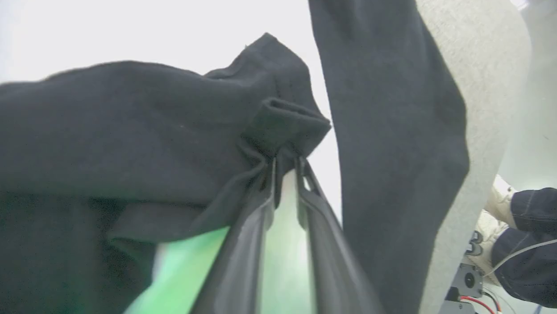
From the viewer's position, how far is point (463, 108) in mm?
179

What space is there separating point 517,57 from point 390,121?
0.659 feet

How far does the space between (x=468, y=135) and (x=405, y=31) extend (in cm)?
10.0

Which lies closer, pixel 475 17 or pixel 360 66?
pixel 360 66

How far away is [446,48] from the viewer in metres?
0.187

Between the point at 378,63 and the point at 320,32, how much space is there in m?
0.050

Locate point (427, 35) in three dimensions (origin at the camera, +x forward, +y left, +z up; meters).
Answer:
(0.181, -0.128, 0.104)

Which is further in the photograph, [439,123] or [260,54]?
[439,123]

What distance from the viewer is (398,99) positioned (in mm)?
161

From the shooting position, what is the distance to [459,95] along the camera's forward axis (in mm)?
179

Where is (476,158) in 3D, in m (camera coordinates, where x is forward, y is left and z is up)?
(0.176, -0.163, -0.001)

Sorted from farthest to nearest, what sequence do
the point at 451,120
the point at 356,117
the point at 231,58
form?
the point at 451,120 → the point at 356,117 → the point at 231,58

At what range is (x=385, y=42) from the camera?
16.7cm

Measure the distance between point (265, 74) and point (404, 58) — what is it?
0.394 feet

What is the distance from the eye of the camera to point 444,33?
0.623 feet

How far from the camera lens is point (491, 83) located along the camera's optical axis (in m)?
0.196

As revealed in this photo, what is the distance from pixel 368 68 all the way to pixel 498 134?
139mm

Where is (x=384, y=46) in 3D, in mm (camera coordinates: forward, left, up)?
(167, -83, 86)

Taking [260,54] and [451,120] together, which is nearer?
[260,54]

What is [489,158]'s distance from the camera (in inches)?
7.15

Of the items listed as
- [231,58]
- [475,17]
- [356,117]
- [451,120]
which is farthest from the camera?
[475,17]

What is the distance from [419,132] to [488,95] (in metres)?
0.099

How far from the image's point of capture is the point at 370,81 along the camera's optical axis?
0.519 feet
